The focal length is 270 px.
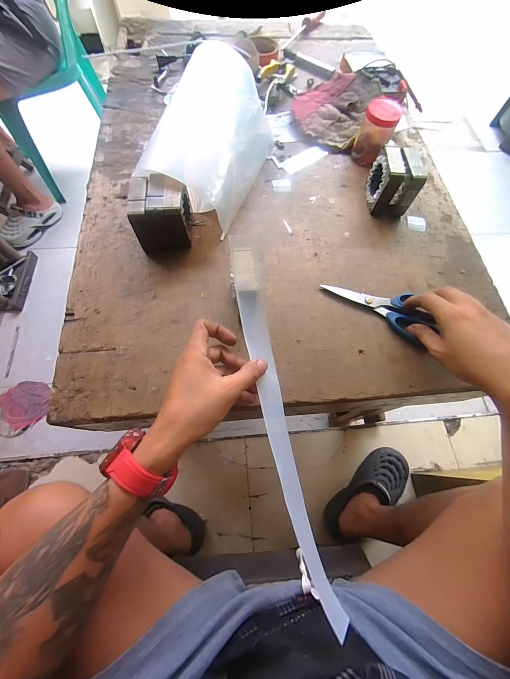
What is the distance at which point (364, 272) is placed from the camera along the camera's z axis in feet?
1.417

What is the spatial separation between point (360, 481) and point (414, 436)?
0.817 ft

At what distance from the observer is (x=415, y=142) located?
56.2 cm

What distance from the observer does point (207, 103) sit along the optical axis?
0.442m

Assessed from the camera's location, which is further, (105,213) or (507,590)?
(105,213)

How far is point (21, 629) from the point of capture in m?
0.206

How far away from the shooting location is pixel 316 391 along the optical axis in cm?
35.6

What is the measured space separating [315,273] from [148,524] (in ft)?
1.721

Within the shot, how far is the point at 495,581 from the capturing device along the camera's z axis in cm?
29.6

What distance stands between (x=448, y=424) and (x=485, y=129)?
2065mm

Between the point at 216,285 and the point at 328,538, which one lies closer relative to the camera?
the point at 216,285

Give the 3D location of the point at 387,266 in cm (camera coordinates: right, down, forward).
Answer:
(21.1, -11.6, 43.7)

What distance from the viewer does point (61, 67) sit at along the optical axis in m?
0.983

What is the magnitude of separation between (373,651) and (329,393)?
304 millimetres

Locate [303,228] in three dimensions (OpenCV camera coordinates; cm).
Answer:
(8.0, -18.7, 45.9)

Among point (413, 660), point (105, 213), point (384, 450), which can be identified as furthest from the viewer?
point (384, 450)

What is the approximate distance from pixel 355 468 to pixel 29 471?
903 mm

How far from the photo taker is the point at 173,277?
0.411m

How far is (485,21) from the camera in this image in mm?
1642

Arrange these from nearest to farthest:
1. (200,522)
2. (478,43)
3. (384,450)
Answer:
(200,522), (384,450), (478,43)

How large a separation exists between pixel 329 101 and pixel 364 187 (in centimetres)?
21.3

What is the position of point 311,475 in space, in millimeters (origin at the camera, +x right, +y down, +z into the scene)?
(157, 378, 762)
